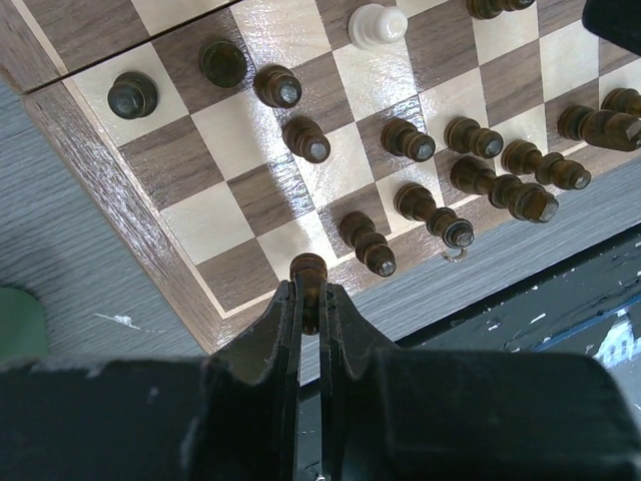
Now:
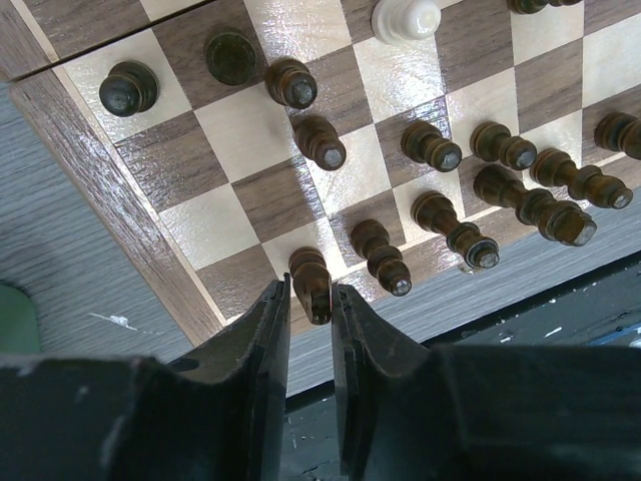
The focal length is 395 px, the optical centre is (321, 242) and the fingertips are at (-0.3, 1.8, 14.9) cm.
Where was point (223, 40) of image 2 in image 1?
[217, 48]
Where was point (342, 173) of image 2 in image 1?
[328, 169]
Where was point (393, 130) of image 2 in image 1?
[373, 128]
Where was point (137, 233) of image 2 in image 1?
[141, 231]
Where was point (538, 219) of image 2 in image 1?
[507, 202]
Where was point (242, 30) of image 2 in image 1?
[233, 41]
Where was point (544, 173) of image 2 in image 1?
[513, 163]
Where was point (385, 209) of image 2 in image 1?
[369, 202]
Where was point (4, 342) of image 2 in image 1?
[11, 344]
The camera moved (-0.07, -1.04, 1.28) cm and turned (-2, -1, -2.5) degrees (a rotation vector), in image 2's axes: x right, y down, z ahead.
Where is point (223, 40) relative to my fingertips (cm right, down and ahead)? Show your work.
Same point in image 1: (217, 48)
Lens distortion: small
Corrected for the turn = (217, 48) rotated by (2, 1, 2.5) degrees = (231, 27)
Parallax in y = 27 − 40 = -13 px
Pixels from centre = 27 − 242 = -215 px
Depth = (focal length × move down − pixels from centre × move ahead) / parallax = (395 × (-1.04) − (-215) × 1.28) / (-13) = (-410.8 − (-275.2)) / (-13) = -135.6 / (-13) = 10.4 cm
Right of the camera = (x − centre x) × depth / focal length = (223 − 321) × 10.4 / 395 = -2.6 cm
Down from the camera = (y − centre y) × depth / focal length = (40 − 242) × 10.4 / 395 = -5.3 cm
From the fingertips = (right, down, depth) − fingertips = (-2.6, -5.3, 10.4) − (-0.3, 1.8, 14.9) = (-2.3, -7.1, -4.5) cm
Between the fingers? no
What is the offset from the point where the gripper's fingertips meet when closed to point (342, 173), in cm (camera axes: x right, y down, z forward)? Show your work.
Same point in image 1: (328, 169)
Lens distortion: small
Corrected for the turn = (328, 169) rotated by (2, 1, 2.5) degrees = (338, 155)
Parallax in y = 155 − 173 = -18 px
Pixels from centre = 155 − 242 = -87 px
Depth = (focal length × move down − pixels from centre × move ahead) / parallax = (395 × (-1.04) − (-87) × 1.28) / (-18) = (-410.8 − (-111.36)) / (-18) = -299.44 / (-18) = 16.6 cm
Right of the camera = (x − centre x) × depth / focal length = (342 − 321) × 16.6 / 395 = 0.9 cm
Down from the camera = (y − centre y) × depth / focal length = (173 − 242) × 16.6 / 395 = -2.9 cm
From the fingertips = (right, down, depth) − fingertips = (0.9, -2.9, 16.6) − (-0.3, 1.8, 14.9) = (1.2, -4.7, 1.7) cm
Between the fingers? no
